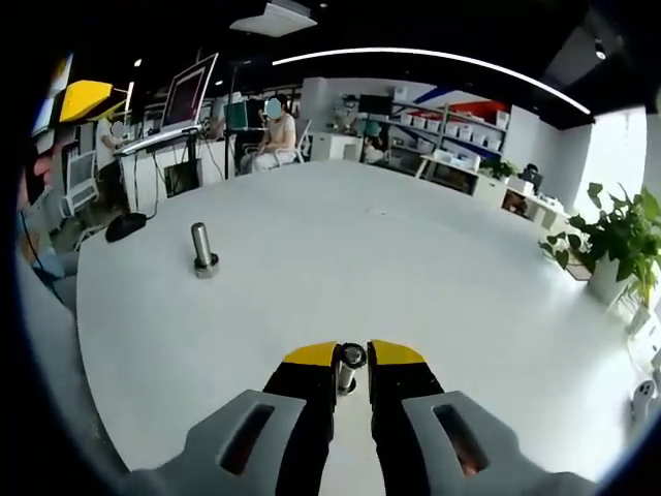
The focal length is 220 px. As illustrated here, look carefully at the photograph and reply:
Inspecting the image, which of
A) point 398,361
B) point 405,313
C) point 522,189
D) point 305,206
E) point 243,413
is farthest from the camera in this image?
point 522,189

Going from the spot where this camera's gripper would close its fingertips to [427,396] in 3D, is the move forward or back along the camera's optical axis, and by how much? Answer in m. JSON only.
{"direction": "back", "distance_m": 0.067}

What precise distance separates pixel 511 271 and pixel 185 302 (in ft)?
1.806

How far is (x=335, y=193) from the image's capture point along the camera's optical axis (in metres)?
0.575

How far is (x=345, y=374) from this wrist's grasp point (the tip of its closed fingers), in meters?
0.036

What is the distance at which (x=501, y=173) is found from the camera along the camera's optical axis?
224.8cm

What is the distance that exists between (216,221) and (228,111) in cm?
161.8

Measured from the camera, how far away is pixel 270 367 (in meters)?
0.158

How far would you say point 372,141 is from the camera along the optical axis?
387.1 centimetres

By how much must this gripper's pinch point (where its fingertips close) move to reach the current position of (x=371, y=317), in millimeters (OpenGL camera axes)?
(15, -22, -99)

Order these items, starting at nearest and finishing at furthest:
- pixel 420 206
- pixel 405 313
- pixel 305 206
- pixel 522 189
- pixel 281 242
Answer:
pixel 405 313 < pixel 281 242 < pixel 305 206 < pixel 420 206 < pixel 522 189

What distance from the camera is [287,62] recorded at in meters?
3.628

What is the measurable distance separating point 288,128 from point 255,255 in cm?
215.8

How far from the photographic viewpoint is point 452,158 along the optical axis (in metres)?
2.393

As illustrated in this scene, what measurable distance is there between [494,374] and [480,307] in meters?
0.112

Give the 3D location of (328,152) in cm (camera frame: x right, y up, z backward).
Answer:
(-27.1, 140.4, -305.6)

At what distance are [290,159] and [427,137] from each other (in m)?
3.020

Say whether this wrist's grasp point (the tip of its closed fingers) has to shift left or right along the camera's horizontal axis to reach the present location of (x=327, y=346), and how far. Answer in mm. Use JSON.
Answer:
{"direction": "left", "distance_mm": 21}

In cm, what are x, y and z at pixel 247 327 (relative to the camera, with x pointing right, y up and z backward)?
(-9.8, -8.0, -18.9)

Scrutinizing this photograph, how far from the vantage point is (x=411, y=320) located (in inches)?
9.01

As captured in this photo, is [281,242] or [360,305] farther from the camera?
[281,242]

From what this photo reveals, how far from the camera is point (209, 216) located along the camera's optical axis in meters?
0.372

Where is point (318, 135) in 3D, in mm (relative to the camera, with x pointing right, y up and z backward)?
(-435, 1688, -3026)

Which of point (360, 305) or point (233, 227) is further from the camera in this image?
point (233, 227)

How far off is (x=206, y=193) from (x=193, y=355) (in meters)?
0.473

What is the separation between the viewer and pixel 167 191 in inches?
56.42

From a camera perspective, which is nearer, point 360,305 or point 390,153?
point 360,305
